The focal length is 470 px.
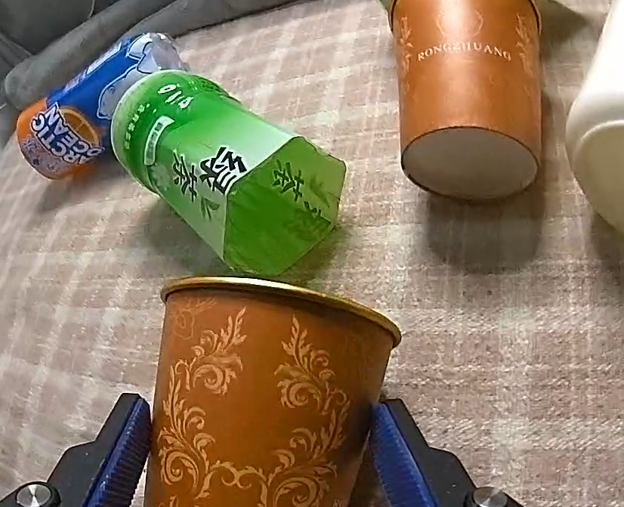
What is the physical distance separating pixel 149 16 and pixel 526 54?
345 millimetres

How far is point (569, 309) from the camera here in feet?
0.479

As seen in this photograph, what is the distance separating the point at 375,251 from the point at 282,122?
4.28 inches

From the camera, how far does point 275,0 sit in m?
0.333

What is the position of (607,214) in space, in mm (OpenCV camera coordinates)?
(109, -16, 146)

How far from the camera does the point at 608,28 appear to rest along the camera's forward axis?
5.35 inches

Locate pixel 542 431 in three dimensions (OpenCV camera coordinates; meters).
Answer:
(0.076, 0.055, 0.129)

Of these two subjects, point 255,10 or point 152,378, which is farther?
point 255,10

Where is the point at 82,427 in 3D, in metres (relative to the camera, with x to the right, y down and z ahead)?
(-0.112, 0.086, 0.199)

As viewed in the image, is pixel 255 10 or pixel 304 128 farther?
pixel 255 10

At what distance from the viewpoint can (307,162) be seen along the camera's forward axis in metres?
0.175

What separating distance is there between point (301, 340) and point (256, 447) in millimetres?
26

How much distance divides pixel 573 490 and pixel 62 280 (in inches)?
11.42

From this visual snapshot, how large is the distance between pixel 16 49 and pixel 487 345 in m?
0.602

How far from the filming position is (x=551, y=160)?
180mm

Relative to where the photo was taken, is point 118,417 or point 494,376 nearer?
point 118,417

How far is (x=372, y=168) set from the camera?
0.216m

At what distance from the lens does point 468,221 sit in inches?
7.14

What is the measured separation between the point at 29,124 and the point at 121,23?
0.160 m

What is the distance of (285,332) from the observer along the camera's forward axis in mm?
103

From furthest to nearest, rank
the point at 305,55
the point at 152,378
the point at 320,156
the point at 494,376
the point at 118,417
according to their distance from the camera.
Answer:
the point at 305,55 > the point at 152,378 > the point at 320,156 > the point at 494,376 > the point at 118,417

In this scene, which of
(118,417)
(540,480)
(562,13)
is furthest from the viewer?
(562,13)

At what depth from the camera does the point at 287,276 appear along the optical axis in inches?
7.86
